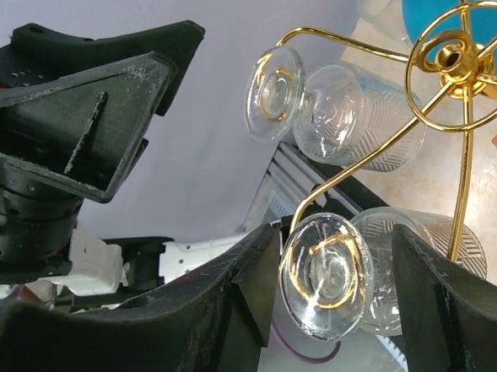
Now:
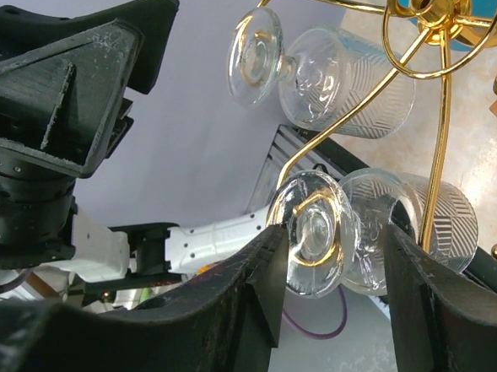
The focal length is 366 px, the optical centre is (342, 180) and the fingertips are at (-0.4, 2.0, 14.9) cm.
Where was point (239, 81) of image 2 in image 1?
[257, 114]
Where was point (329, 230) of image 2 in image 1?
[347, 274]
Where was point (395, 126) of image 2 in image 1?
[405, 161]
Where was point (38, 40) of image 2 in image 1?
[63, 60]
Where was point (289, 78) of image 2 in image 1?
[306, 112]
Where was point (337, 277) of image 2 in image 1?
[356, 323]
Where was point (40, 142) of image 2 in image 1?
[64, 167]
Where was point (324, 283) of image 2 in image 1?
[341, 328]
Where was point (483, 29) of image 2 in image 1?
out of view
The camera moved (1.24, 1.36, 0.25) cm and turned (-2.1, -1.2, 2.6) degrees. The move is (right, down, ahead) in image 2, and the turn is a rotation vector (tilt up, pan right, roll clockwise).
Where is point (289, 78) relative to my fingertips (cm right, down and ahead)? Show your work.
In image 1: (306, 112)
Lens distortion: small
With the camera's turn undone = (306, 112) rotated by (2.1, 1.2, -2.6) degrees = (310, 100)
Shift in y = 100 − 78 = 22 px
Pixels from centre = 100 − 180 = -80 px
Depth = (focal length × move down − pixels from centre × move ahead) / shift = (366 × 1.36 − (-80) × 0.25) / 22 = (497.76 − (-20)) / 22 = 517.76 / 22 = 23.5 cm
Right of the camera = (x − centre x) × depth / focal length = (289 − 342) × 23.5 / 366 = -3.4 cm
Down from the camera = (y − centre y) × depth / focal length = (78 − 180) × 23.5 / 366 = -6.5 cm
Offset = (right, down, depth) − fingertips = (-3.4, -6.5, 23.5) − (-0.4, 2.0, 14.9) = (-3.0, -8.5, 8.6) cm
If I closed now, would that point be between the fingertips? no
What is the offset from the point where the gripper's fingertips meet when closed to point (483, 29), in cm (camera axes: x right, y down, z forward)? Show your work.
In image 1: out of view, so can't triangulate
Depth ≈ 14.3 cm
Right of the camera = (x − centre x) × depth / focal length = (483 − 342) × 14.3 / 366 = 5.5 cm
Down from the camera = (y − centre y) × depth / focal length = (29 − 180) × 14.3 / 366 = -5.9 cm
Offset = (right, down, depth) − fingertips = (5.5, -5.9, 14.3) − (-0.4, 2.0, 14.9) = (5.9, -7.9, -0.6) cm
If I closed now, would that point be between the fingertips? no
